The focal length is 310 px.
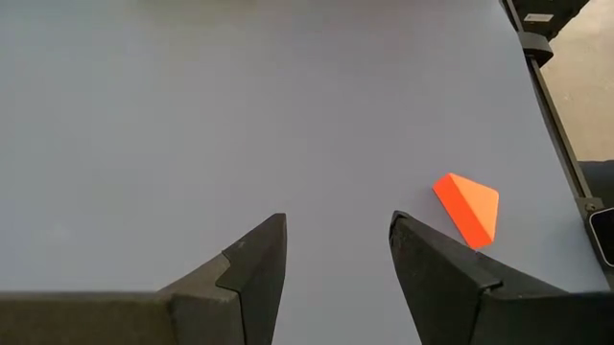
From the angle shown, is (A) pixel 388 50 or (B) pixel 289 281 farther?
(A) pixel 388 50

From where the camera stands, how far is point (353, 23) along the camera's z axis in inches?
13.35

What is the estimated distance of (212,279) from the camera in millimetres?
62

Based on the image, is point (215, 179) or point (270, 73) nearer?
point (215, 179)

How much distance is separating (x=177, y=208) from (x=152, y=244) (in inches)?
1.26

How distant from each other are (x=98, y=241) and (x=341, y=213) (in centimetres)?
18.5

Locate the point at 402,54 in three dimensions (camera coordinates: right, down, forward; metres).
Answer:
(0.097, -0.128, 0.325)

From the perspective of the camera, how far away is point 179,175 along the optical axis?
0.26 metres

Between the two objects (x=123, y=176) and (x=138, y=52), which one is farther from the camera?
(x=138, y=52)

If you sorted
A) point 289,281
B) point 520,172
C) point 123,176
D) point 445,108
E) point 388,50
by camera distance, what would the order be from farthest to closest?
1. point 388,50
2. point 445,108
3. point 520,172
4. point 123,176
5. point 289,281

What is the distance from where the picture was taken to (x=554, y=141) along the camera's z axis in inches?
11.50

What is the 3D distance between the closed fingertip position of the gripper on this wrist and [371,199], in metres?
0.15

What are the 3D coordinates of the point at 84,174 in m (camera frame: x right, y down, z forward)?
(-0.183, -0.001, 0.251)

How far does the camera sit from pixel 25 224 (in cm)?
23.2

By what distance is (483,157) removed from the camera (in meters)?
0.28

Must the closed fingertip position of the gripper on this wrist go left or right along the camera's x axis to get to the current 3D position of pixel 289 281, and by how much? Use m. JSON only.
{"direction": "left", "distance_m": 0.025}

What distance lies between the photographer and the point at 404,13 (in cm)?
35.0

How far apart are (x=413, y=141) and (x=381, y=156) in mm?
35

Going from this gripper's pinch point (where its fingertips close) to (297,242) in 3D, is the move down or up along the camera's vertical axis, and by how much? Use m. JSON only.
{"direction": "down", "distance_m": 0.032}

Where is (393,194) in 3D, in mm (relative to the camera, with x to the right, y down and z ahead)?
(70, 15, 259)

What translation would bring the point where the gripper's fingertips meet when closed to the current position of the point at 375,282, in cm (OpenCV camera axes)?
(3.9, 5.9, 11.9)

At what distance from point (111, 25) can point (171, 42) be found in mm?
68

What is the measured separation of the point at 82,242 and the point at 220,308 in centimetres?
23.9

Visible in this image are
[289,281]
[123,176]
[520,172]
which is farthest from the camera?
[520,172]

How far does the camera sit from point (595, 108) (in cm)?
119.7

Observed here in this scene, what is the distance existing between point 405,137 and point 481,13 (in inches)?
8.07

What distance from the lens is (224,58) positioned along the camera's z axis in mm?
308
